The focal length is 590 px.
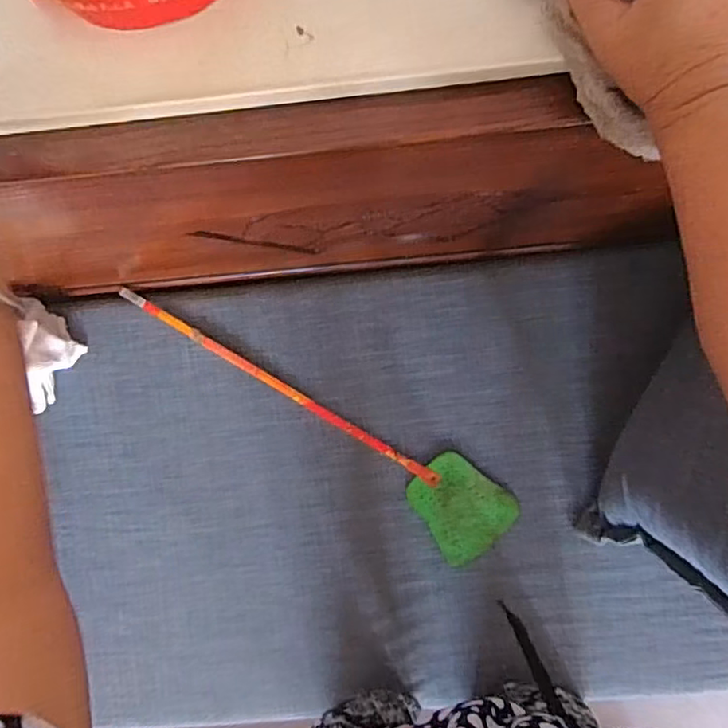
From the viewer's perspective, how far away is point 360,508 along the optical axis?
83.1 cm

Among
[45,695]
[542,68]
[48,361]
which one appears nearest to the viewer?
[45,695]

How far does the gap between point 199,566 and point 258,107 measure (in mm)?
670

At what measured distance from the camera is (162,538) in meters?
0.842

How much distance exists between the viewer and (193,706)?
0.841m

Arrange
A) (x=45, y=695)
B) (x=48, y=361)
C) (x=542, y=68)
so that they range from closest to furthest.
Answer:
(x=45, y=695) → (x=542, y=68) → (x=48, y=361)

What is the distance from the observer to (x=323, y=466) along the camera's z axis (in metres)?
0.829

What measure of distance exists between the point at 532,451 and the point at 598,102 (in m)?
0.542

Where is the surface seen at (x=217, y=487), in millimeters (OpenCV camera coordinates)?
(-209, 176, 841)

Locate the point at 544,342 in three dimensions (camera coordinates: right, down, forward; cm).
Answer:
(24.9, -2.9, 81.8)

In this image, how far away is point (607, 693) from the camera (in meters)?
0.803

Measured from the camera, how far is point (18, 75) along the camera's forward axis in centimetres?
37.0

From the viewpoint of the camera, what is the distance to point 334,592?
2.737 feet

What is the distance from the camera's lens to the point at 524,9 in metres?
0.349

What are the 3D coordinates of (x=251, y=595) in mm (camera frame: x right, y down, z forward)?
(-159, 327, 838)

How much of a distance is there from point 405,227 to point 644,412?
1.210 ft

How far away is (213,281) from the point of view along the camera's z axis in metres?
0.838

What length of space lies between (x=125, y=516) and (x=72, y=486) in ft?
0.281

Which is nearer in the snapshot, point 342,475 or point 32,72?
point 32,72

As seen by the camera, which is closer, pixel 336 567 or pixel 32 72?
pixel 32 72

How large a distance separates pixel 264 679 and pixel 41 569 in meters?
0.649

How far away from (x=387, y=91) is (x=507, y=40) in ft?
0.251

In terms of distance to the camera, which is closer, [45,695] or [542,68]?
[45,695]
